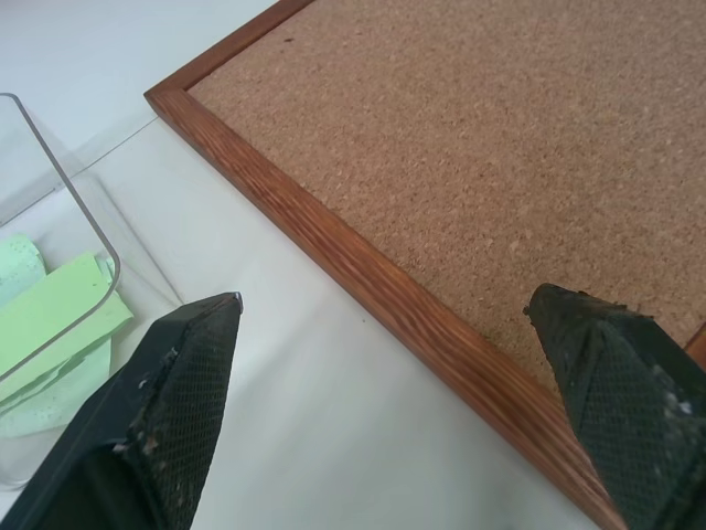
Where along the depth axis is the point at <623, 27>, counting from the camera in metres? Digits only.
0.217
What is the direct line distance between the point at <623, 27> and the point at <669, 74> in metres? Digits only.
0.041
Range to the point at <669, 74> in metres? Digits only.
0.195
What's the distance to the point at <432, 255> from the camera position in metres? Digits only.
0.171
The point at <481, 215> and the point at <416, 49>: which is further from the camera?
point at <416, 49>
